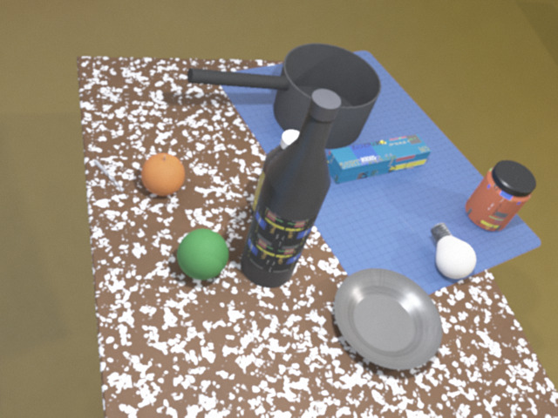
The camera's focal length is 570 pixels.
Measured point to point, the pot at (309, 77) and the bulb at (452, 253) are 43cm apart.
The bulb at (452, 253) lies at roughly 82cm from the camera.
From the viewpoint of this photo, the point at (7, 375) is 130cm away.
Between the bottle at (290, 198) and the plate at (388, 319), the distance is 26cm.
When the bottle at (290, 198) and the point at (259, 140) are compared by distance to the camera, the closer is the bottle at (290, 198).
Measured point to point, the point at (547, 341) and the point at (396, 59) are 134cm apart.
The point at (514, 147) and the point at (169, 170) are 184cm apart.
The distance from the camera to the plate at (388, 319) is 78cm.
